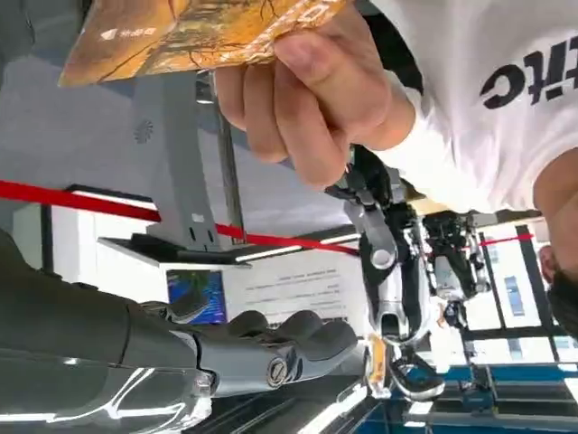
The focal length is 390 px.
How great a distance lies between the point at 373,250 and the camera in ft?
5.89

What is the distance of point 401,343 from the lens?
1781 millimetres

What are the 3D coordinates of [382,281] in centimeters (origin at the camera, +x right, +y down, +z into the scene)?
(41.1, 28.8, 178.0)

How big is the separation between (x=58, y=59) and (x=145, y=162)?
83.5cm

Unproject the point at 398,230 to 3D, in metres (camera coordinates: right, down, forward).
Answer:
(0.521, 0.064, 1.933)

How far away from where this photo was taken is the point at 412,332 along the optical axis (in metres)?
1.81

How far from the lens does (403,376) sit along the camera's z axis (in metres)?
1.90

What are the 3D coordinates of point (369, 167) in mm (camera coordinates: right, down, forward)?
(403, -249, 2026)

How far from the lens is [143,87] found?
145.3cm

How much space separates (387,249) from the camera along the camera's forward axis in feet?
5.85

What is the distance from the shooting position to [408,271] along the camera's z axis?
1895 mm

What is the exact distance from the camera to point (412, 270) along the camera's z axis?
74.87 inches

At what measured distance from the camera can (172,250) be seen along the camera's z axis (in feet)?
4.09
